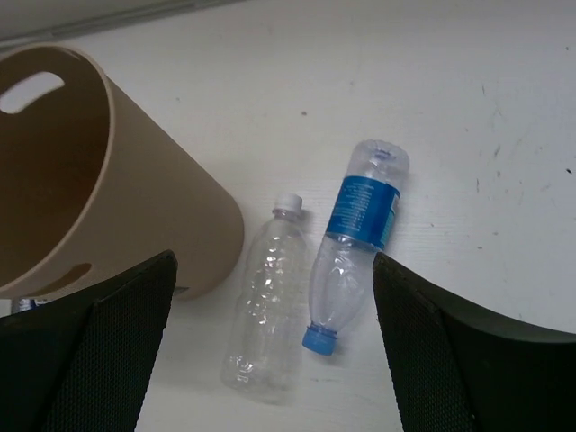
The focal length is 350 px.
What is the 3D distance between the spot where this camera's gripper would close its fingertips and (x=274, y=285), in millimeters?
268

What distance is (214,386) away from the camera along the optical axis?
0.41 metres

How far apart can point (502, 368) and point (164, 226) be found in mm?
264

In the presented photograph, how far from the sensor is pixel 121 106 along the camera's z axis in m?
0.23

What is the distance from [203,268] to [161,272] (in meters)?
0.24

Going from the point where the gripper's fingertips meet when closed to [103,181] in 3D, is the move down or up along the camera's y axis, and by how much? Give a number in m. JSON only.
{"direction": "up", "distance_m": 0.041}

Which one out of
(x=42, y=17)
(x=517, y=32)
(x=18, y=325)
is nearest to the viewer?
(x=18, y=325)

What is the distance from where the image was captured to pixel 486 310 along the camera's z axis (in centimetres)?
8.8

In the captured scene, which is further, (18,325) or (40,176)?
(40,176)

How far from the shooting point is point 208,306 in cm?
43.6

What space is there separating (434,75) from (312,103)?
0.15 m

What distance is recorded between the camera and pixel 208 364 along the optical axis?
0.42 metres

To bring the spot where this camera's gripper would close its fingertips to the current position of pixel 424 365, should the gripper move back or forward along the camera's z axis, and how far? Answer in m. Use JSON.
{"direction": "back", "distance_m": 0.056}

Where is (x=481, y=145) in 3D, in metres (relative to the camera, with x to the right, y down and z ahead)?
(0.218, -0.086, 0.396)

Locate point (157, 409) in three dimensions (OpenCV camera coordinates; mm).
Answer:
(-157, 226, 418)

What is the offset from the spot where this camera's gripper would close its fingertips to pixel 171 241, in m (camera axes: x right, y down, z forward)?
(-0.093, 0.001, 0.151)

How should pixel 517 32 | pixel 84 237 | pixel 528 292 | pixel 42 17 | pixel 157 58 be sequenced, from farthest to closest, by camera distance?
pixel 42 17 → pixel 157 58 → pixel 517 32 → pixel 528 292 → pixel 84 237

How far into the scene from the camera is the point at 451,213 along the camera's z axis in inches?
15.14

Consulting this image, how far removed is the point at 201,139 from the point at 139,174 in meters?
0.28

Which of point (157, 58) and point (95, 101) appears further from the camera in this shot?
point (157, 58)

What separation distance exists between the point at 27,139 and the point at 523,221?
502 mm

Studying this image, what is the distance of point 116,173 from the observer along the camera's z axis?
21.8 cm

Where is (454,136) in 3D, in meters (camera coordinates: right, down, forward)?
(0.193, -0.099, 0.407)

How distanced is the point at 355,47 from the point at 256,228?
0.28 m

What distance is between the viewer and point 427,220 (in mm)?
390

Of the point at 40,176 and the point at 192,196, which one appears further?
the point at 40,176

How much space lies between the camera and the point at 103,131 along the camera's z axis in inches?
13.94
